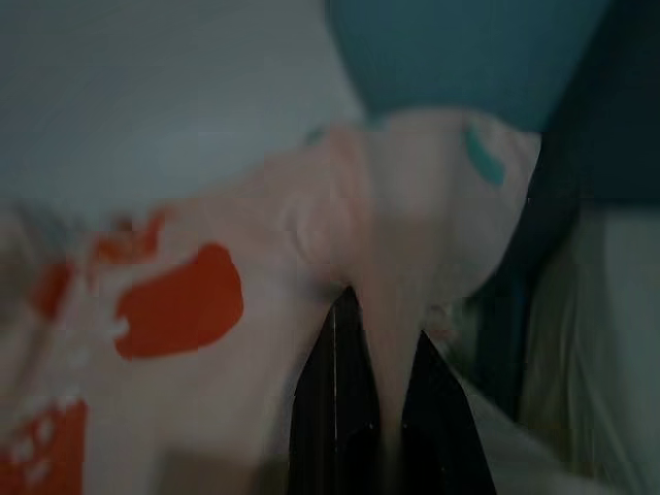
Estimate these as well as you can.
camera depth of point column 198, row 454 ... 9.8 cm
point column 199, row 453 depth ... 9.8 cm
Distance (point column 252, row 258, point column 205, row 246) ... 2.2 cm
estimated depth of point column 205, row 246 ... 13.5 cm
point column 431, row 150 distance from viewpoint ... 12.3 cm
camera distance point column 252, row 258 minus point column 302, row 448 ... 5.1 cm
